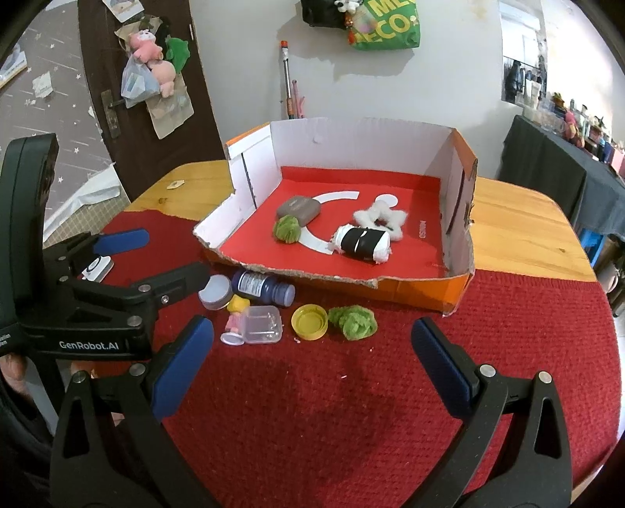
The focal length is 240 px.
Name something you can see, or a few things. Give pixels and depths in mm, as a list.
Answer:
- knitted red cloth (351, 410): 145 mm
- yellow cap (309, 322): 201 mm

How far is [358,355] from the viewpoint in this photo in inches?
6.94

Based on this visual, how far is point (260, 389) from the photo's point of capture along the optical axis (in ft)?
0.54

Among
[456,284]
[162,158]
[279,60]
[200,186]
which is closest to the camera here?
[456,284]

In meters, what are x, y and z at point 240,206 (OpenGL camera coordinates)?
(-0.096, 0.059, -0.319)

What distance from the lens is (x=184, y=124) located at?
3.916 ft

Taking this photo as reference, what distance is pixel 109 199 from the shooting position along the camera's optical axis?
803 mm

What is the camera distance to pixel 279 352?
188mm

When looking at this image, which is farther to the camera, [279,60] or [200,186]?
[279,60]

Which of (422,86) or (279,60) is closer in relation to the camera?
(422,86)

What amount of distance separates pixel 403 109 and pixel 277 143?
101.2 centimetres

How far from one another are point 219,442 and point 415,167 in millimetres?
385

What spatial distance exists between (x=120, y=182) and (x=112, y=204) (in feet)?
0.37

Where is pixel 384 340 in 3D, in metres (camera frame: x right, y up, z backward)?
(0.061, -0.075, -0.182)

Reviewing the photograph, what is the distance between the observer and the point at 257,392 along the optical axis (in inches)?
6.43

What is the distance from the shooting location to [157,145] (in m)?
1.05

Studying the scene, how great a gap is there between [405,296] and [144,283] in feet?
0.59

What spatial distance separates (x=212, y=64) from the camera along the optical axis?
112.1cm
